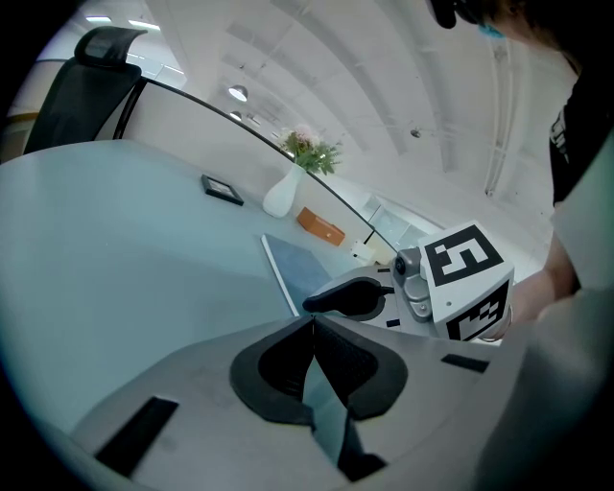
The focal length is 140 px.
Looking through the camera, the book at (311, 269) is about 29 cm away.
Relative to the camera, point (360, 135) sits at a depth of 375 cm.
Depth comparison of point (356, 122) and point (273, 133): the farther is point (273, 133).
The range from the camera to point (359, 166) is 433 cm.
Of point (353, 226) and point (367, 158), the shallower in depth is point (353, 226).
